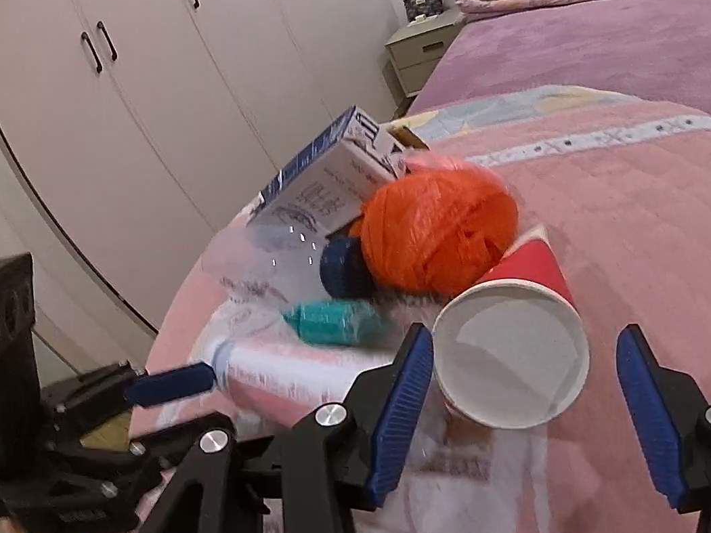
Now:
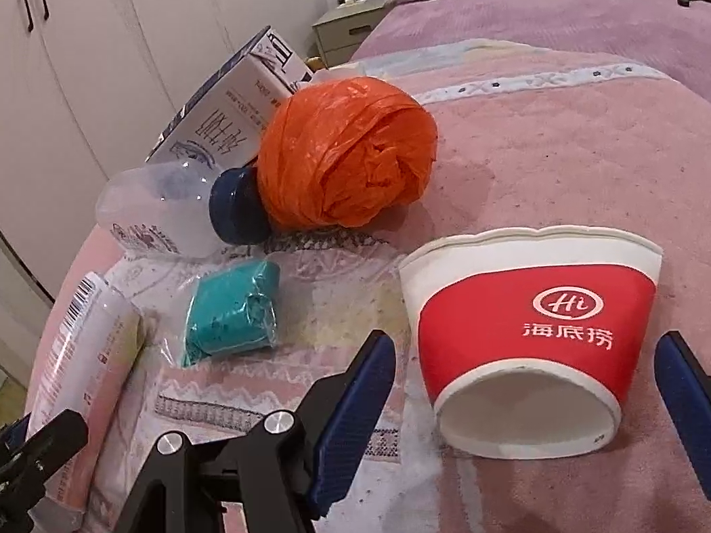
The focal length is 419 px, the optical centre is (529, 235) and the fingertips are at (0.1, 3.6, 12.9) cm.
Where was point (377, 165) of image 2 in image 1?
[469, 249]
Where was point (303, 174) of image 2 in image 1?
[406, 258]
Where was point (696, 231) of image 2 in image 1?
out of view
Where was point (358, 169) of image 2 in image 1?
[453, 253]
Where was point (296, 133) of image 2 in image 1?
[396, 218]
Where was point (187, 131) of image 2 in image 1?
[289, 197]
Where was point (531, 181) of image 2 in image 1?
[601, 245]
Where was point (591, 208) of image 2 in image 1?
[653, 274]
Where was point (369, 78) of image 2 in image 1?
[456, 167]
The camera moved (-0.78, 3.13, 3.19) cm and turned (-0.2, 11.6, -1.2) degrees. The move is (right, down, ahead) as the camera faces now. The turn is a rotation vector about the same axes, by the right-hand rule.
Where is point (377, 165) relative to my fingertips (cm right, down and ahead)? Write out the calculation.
Same point in image 1: (469, 249)
Lens distortion: small
Corrected for the turn = (469, 249) rotated by (0.2, -11.6, 1.2) degrees = (378, 246)
Parallax in y = 246 − 165 = 81 px
Pixels from centre = 246 − 235 = 11 px
Depth = (focal length × move down − pixels from centre × move ahead) ÷ parallax = (419 × 3.13 − 11 × 3.19) ÷ 81 = (1311.47 − 35.09) ÷ 81 = 1276.38 ÷ 81 = 15.8 cm
Right of the camera ≈ -6.0 cm
Down from the camera ≈ -2.8 cm
Offset = (right, down, depth) − fingertips = (-6.0, -2.8, 15.8) − (0.1, 3.6, 12.9) = (-6.1, -6.4, 2.9) cm
Between the fingers? no
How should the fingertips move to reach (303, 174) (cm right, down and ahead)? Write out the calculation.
Same point in image 1: (406, 258)
Lens distortion: too large to triangulate
Depth ≈ 13.8 cm
Right of the camera ≈ -8.4 cm
Down from the camera ≈ -2.3 cm
Offset = (right, down, depth) − fingertips = (-8.4, -2.3, 13.8) − (0.1, 3.6, 12.9) = (-8.5, -5.9, 0.9) cm
Between the fingers? no
